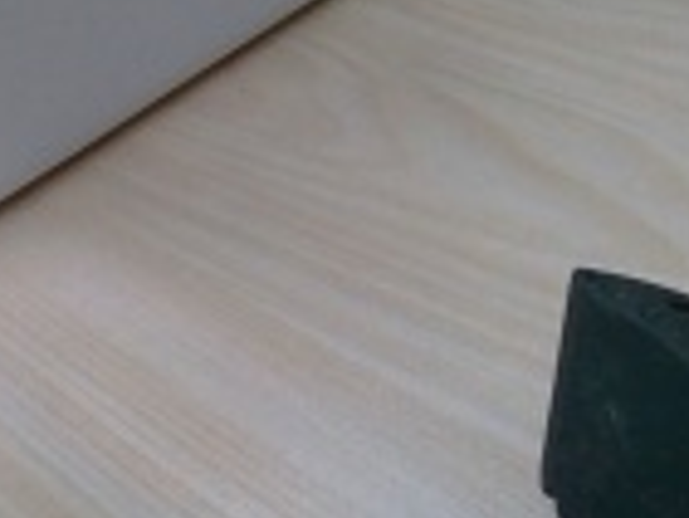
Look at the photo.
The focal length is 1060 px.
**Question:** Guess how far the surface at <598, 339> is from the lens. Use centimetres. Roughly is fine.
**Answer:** 10

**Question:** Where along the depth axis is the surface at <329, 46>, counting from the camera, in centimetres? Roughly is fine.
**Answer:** 26

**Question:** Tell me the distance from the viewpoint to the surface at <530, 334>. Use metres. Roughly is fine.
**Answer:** 0.19

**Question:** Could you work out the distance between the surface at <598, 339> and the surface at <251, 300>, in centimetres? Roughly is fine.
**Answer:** 10

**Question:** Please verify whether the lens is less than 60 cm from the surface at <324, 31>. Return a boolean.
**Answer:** True

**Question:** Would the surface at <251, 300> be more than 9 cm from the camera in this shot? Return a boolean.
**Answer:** True

